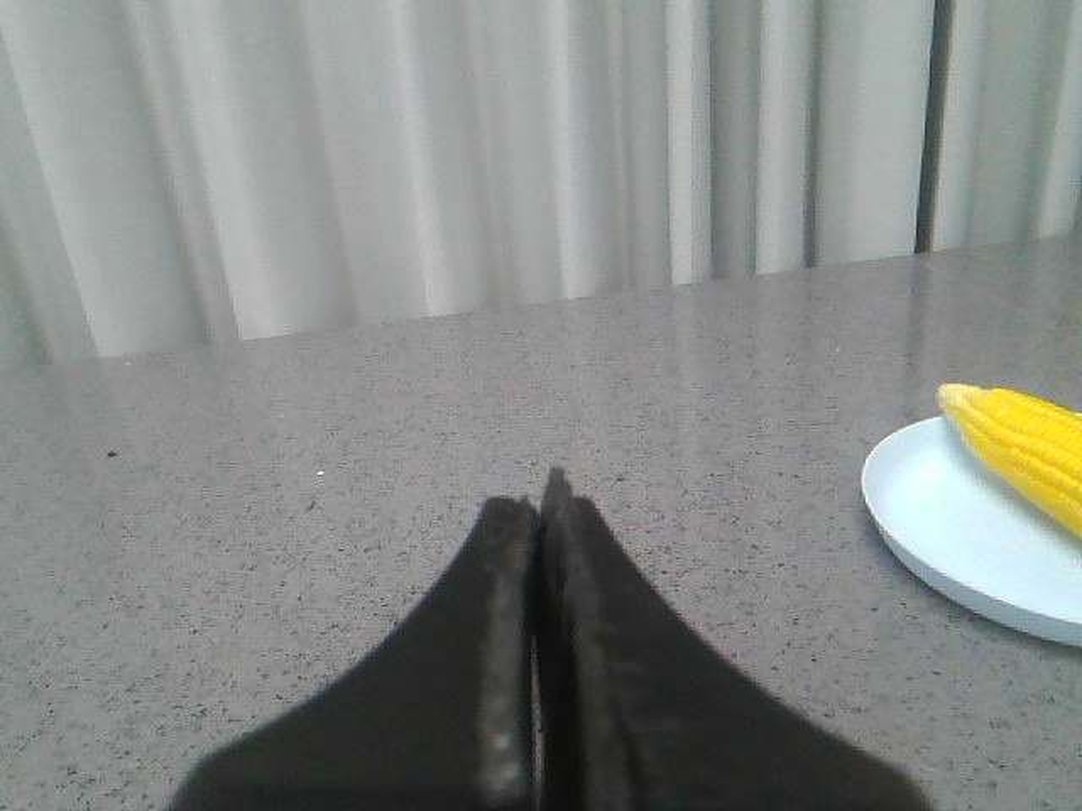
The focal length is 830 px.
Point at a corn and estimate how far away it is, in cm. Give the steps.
Pixel: (1027, 438)
Opposite edges: (1000, 476), (1053, 404)
Size in pixels = sqrt((1053 - 1000)**2 + (476 - 404)**2) = 89 px
Physical size ~ 4.5 cm
Distance from the camera = focal length * physical size / size in pixels = 830 * 4.5 / 89 = 42.0 cm
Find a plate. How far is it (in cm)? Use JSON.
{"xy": [952, 522], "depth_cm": 40.5}
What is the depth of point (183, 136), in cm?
70.7
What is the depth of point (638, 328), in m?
0.70
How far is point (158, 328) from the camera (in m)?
0.76
